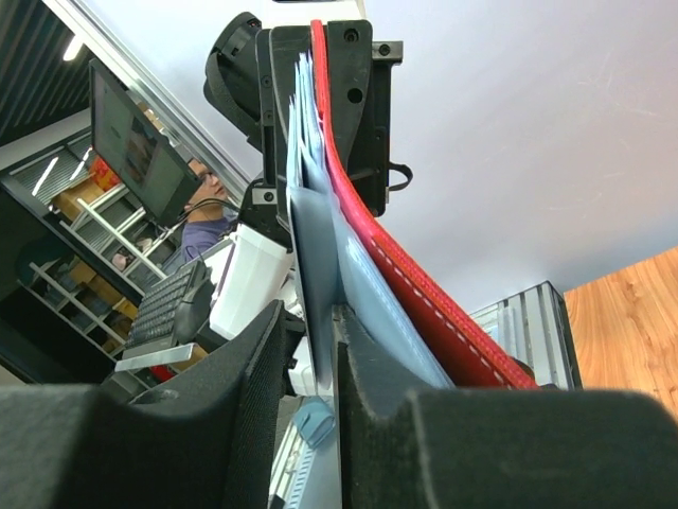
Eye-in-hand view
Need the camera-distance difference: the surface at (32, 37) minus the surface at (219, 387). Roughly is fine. Roughly 3170 mm
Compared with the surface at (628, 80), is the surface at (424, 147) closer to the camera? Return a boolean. False
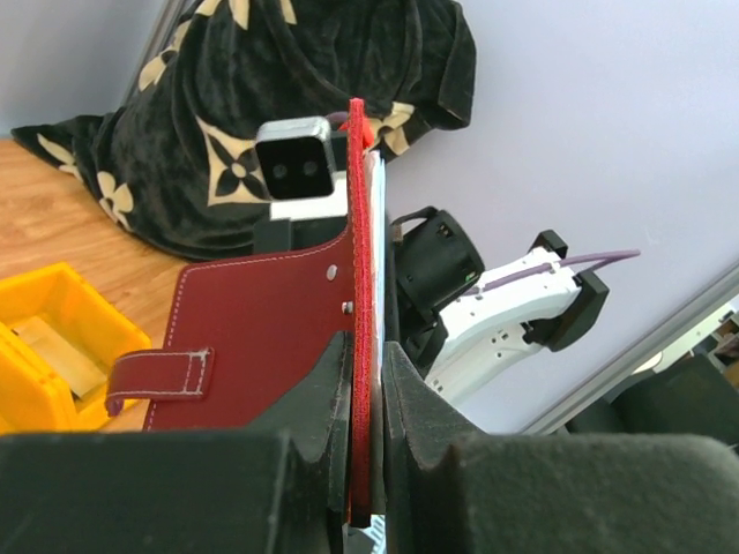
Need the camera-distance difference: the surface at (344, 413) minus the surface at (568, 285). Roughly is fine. Roughly -399 mm
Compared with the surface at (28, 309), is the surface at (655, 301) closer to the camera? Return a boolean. False
